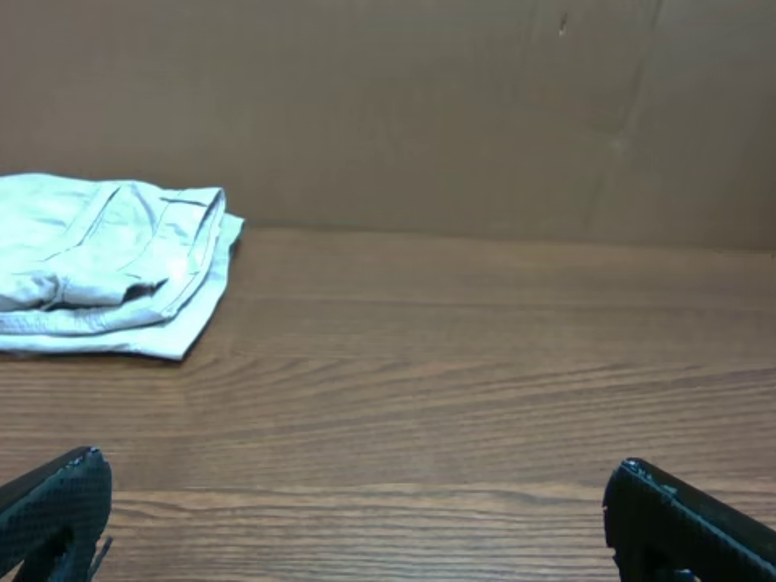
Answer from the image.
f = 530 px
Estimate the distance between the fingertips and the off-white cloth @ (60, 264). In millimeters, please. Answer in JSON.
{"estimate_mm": 405}
